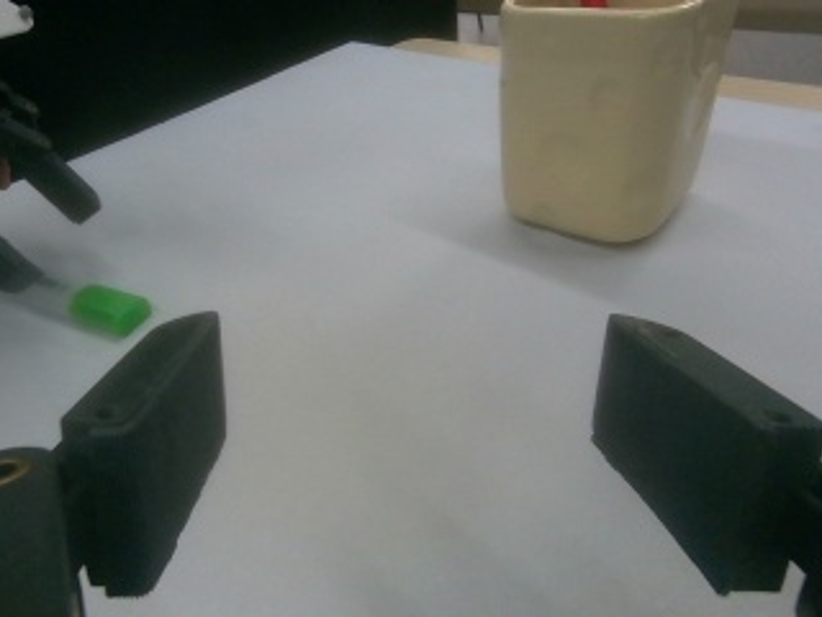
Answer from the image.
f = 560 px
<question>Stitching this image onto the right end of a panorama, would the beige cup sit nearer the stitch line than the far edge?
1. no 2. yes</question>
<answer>1</answer>
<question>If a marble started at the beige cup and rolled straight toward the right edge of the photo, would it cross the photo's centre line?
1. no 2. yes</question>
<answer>1</answer>
